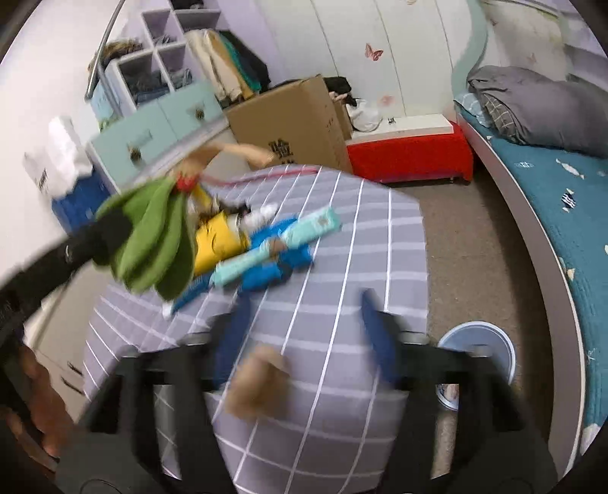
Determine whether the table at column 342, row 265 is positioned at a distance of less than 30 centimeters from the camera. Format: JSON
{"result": true}

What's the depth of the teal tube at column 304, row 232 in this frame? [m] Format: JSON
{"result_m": 0.252}

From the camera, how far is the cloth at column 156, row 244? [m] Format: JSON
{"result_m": 0.098}

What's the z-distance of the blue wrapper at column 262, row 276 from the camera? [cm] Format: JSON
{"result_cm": 22.2}

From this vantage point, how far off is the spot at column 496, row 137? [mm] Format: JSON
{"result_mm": 773}

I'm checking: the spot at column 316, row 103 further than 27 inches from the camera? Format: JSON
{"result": true}

